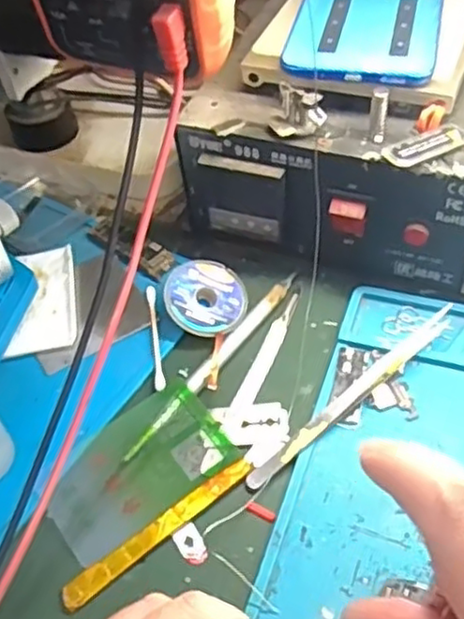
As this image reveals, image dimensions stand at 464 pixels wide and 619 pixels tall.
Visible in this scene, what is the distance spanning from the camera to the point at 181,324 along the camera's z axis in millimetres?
369

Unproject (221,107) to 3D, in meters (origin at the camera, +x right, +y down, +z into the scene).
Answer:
(-0.005, -0.107, 0.363)

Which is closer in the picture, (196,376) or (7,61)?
(196,376)

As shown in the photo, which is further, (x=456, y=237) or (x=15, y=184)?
(x=15, y=184)

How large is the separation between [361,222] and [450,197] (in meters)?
0.049

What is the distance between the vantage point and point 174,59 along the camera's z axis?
0.276 meters

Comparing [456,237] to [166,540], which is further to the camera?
[456,237]

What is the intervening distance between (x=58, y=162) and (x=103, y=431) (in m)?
0.211

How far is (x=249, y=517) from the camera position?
0.305 metres

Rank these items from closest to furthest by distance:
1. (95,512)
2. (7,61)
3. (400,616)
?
(400,616) < (95,512) < (7,61)

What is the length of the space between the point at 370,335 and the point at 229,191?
4.36 inches

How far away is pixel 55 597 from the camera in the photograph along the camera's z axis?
0.293 metres

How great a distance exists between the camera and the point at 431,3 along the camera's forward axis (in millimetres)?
371

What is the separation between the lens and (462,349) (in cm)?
34.7

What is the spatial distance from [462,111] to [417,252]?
7.4cm

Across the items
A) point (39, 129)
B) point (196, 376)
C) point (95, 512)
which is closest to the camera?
point (95, 512)

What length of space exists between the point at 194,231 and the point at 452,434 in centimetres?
19.2

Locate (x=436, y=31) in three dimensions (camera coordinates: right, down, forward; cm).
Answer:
(10.7, -14.6, 35.3)

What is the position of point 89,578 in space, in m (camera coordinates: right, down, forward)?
(-0.061, 0.115, 0.294)

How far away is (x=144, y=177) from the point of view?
0.453 m

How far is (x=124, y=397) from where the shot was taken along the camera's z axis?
35.2cm

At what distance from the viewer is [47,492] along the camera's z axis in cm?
29.0

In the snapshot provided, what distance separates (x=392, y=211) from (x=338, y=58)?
0.273 feet
